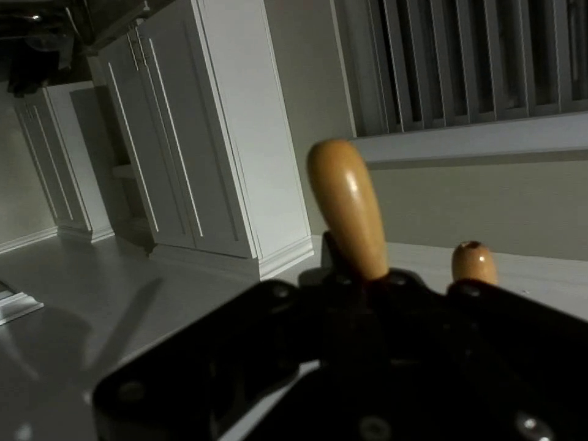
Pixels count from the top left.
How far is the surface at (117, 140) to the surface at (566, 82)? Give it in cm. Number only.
288

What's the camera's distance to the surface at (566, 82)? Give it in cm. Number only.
122

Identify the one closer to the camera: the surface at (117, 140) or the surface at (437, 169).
surface at (437, 169)

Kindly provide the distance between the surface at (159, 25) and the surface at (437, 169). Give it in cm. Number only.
122

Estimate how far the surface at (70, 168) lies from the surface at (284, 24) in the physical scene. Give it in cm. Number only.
209

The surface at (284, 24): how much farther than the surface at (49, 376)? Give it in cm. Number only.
41

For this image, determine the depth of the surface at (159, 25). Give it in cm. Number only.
179

